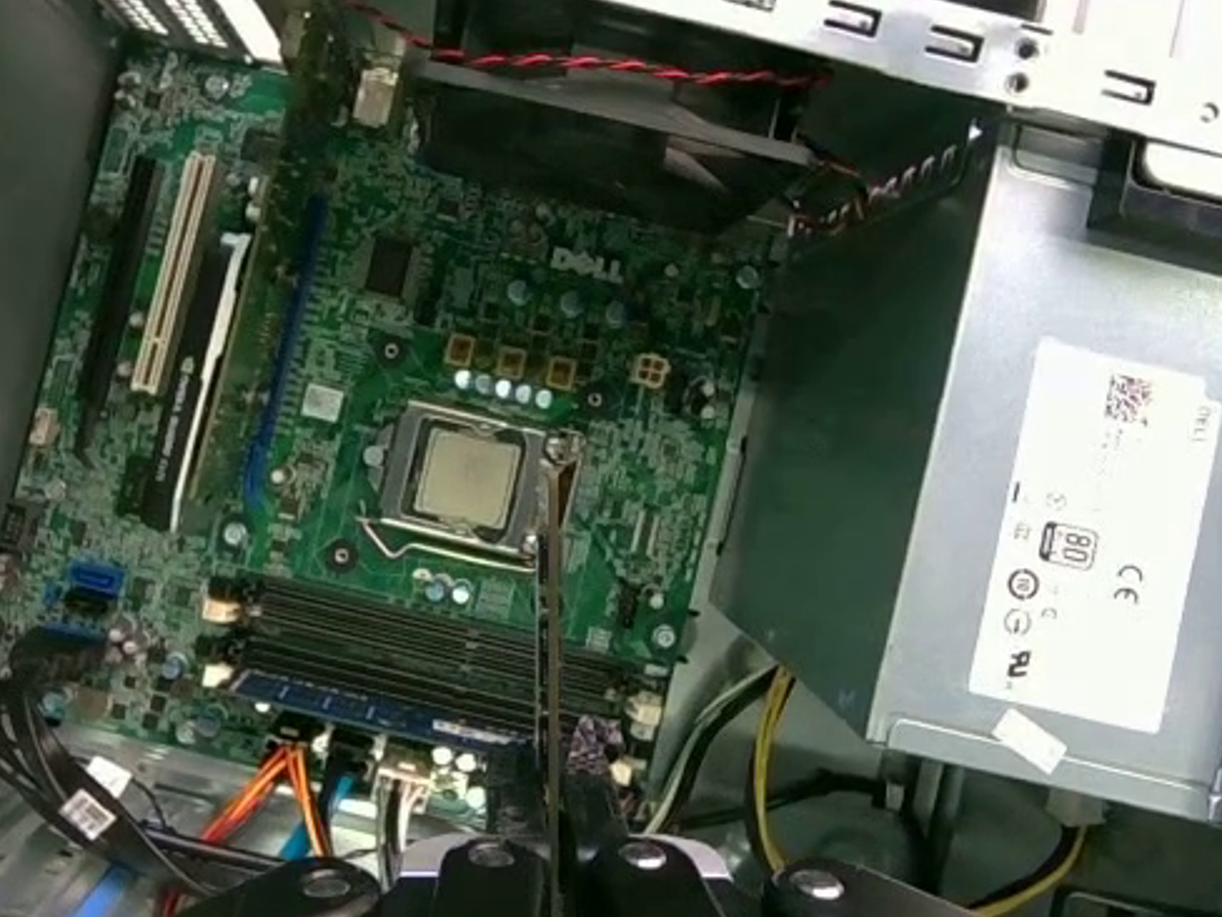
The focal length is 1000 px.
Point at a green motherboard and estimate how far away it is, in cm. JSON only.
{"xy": [326, 352], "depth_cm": 35.6}
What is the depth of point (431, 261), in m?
0.357
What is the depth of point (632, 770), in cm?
33.8
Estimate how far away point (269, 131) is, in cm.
35.8
